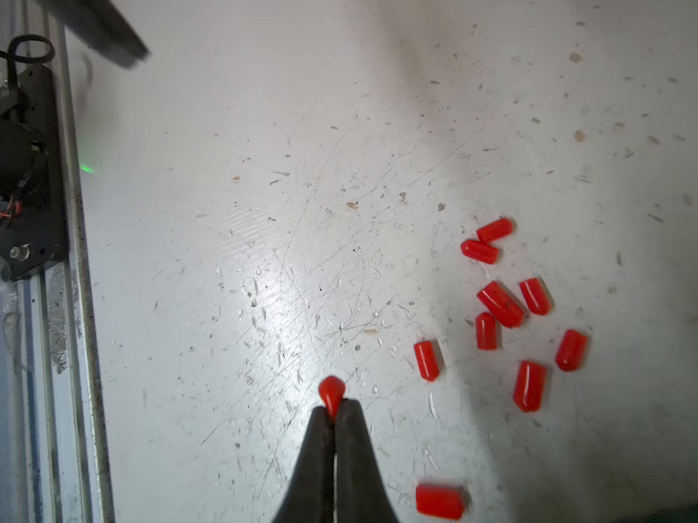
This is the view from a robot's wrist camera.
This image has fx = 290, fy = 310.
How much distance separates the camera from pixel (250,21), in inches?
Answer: 8.8in
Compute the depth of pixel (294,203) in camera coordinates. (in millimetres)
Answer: 197mm
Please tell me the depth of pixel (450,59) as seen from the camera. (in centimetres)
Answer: 19.0cm
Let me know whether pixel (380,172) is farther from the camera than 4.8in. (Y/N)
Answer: Y
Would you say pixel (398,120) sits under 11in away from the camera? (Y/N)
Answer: Y
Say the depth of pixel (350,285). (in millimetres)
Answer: 183mm
